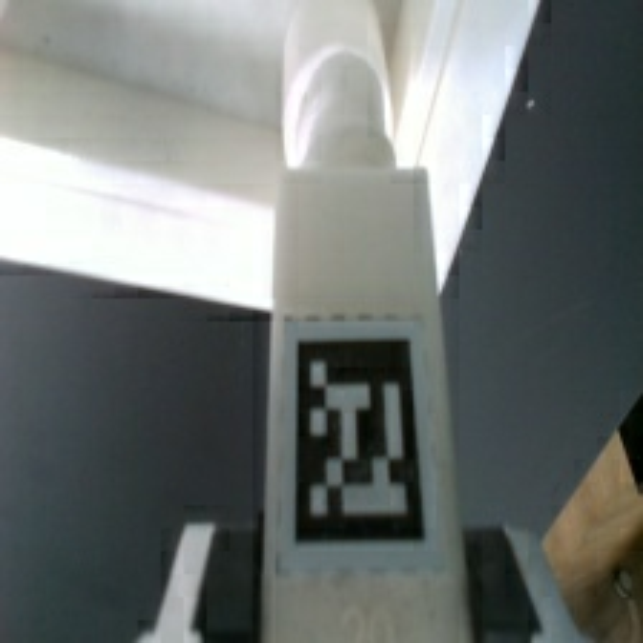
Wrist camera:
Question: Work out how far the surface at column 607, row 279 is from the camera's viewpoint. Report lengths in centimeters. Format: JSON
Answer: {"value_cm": 21.0}

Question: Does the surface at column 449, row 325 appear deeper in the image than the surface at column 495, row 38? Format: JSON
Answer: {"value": true}

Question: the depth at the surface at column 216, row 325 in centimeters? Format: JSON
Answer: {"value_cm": 20.4}

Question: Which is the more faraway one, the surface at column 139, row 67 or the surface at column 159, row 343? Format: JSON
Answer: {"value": "surface at column 159, row 343"}

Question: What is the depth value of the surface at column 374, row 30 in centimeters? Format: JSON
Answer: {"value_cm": 13.6}

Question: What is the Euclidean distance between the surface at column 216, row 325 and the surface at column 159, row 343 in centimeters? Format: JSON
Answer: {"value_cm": 2.7}

